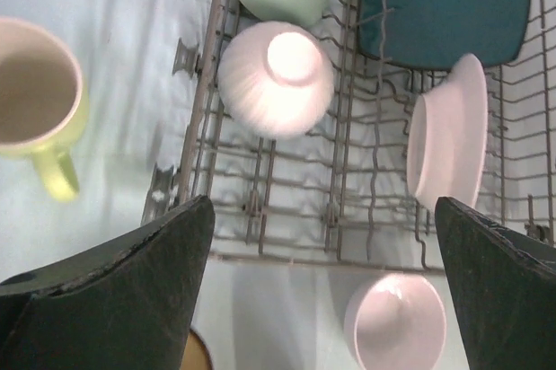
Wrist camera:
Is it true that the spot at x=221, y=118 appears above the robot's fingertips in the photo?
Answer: Yes.
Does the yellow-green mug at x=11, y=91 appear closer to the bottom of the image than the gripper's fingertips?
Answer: No.
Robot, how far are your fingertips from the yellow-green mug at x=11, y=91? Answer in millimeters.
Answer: 282 millimeters away.
